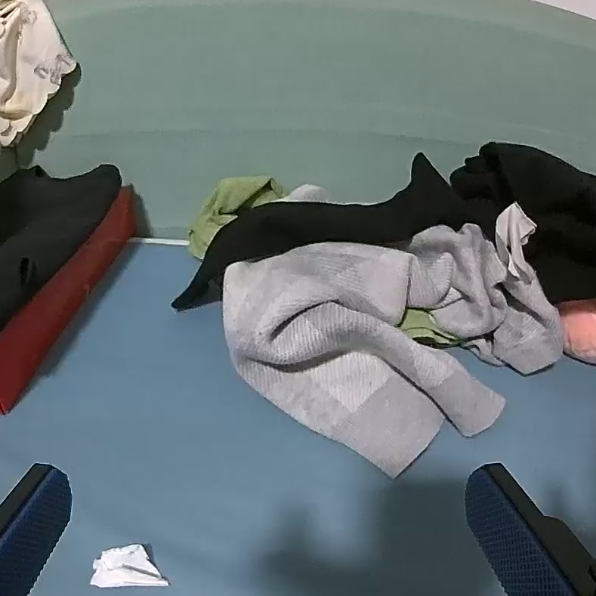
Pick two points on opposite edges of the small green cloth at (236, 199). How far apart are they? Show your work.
Real span: about 13.6 cm
Opposite edges: (188, 236), (268, 176)
Span in the image = sqrt((268 - 188)^2 + (236 - 176)^2) = 100 px
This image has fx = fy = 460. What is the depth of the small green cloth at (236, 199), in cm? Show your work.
Depth = focal length * real span / span in the image = 460 * 13.6 / 100 = 62.6 cm
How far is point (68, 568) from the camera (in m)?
0.292
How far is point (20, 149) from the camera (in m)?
0.650
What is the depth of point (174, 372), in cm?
46.7
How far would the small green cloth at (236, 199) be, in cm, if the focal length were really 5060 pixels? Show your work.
Depth = focal length * real span / span in the image = 5060 * 13.6 / 100 = 688.2 cm
